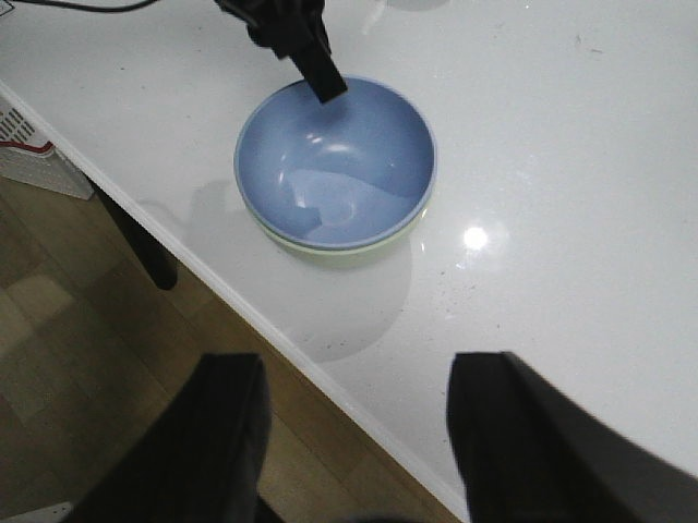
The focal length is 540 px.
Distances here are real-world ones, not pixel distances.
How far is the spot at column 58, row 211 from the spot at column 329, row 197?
1222 mm
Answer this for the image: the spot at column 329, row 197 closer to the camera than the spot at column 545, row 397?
no
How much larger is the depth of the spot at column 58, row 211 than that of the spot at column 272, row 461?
340 mm
